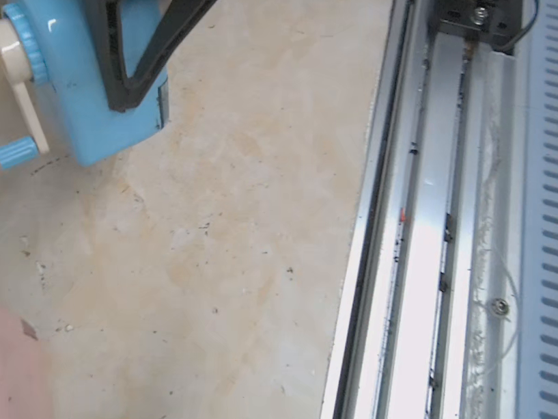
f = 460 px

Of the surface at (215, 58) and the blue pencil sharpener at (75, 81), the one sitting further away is the surface at (215, 58).
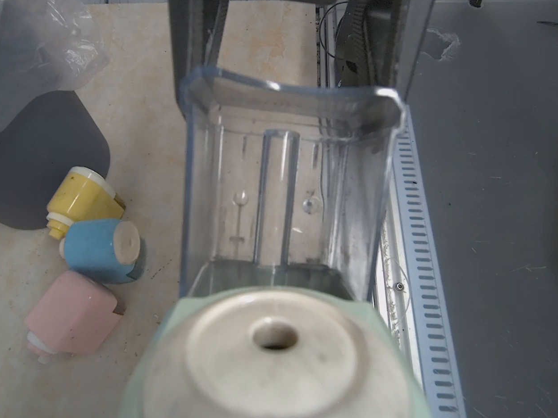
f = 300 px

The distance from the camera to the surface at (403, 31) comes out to 89 mm.
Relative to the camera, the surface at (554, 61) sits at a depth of 547 mm.
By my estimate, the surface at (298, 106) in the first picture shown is 348 mm from the camera.
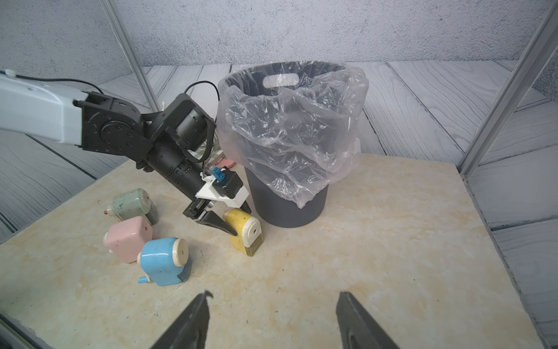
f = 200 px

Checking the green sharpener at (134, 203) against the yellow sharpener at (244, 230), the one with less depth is the yellow sharpener.
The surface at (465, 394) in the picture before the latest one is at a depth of 335 mm.
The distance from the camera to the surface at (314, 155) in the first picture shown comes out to 334 mm.
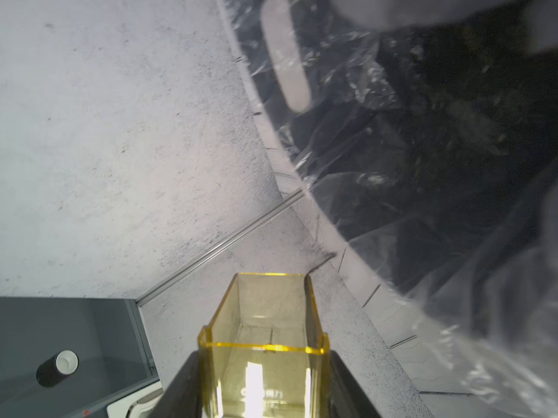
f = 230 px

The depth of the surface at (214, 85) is 401 mm.
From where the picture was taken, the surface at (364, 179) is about 207 mm away.
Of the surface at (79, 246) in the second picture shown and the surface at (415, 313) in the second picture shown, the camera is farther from the surface at (415, 313) in the second picture shown.
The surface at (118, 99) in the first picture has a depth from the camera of 198 mm.
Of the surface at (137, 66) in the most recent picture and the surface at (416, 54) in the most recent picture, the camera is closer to the surface at (416, 54) in the most recent picture.
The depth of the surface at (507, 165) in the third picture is 460 mm.
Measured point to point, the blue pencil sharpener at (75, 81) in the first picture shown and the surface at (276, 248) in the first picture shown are 163 mm apart.
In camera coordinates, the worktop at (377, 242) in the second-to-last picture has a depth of 409 mm.
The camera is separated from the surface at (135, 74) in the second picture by 542 mm.
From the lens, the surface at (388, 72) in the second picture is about 94 mm away.
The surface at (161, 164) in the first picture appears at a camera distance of 311 mm.
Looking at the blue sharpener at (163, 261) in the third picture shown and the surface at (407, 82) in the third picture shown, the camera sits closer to the blue sharpener at (163, 261) in the third picture shown.
